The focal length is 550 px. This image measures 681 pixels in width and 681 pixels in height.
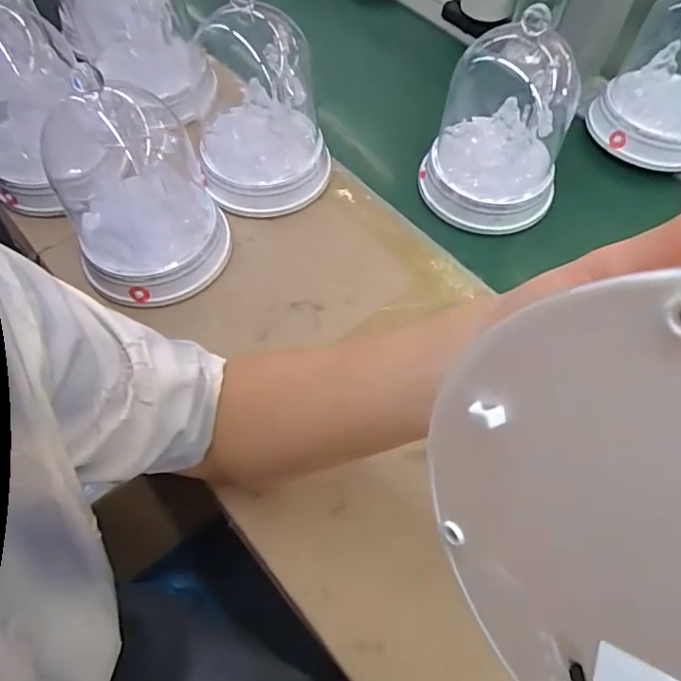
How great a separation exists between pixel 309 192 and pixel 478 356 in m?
0.517

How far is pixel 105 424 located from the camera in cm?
30.8

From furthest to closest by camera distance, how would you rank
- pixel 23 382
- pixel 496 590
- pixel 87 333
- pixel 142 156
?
pixel 142 156
pixel 87 333
pixel 23 382
pixel 496 590

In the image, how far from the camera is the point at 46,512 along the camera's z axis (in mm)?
312

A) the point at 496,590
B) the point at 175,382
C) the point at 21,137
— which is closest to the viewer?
the point at 496,590

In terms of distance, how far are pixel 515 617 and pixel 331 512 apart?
1.026ft

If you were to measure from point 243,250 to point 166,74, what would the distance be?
238mm

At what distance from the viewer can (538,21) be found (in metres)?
0.483

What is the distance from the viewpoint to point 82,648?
1.165 ft

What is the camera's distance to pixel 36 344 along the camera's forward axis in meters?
0.267

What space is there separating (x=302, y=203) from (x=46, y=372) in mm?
394

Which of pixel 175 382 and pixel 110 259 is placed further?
pixel 110 259

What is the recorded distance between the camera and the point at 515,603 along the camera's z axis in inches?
5.94

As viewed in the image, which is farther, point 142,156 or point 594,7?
point 594,7

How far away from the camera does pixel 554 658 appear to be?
149mm

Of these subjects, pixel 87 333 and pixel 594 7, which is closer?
pixel 87 333

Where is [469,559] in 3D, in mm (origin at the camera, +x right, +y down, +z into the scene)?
(38, 65, 162)

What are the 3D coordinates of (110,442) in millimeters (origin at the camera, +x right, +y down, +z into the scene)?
(-137, 61, 324)

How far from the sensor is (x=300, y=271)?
1.897 feet

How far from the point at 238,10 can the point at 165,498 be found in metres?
0.820

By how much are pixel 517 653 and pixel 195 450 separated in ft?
0.847

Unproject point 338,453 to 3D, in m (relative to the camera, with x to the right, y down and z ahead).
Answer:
(-0.001, 0.069, 0.332)

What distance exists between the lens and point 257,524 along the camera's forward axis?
442mm
